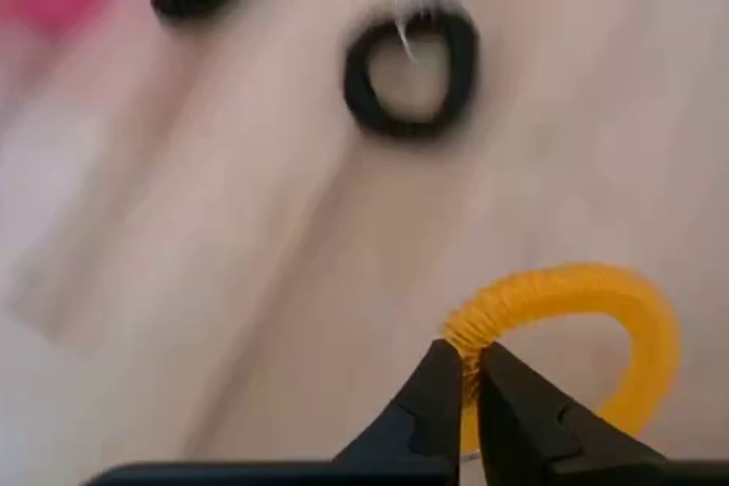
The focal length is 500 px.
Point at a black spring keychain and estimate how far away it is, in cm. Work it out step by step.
Position in the image: (414, 129)
Endpoints: (345, 69), (477, 75)
Span in the image = √((477 - 345)² + (75 - 69)²) = 132 px
Real span ≈ 4.4 cm
Distance = focal length × real span / span in the image = 500 × 4.4 / 132 = 16.7 cm
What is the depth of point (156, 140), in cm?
17.7
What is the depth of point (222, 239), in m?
0.163
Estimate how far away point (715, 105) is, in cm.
15.1
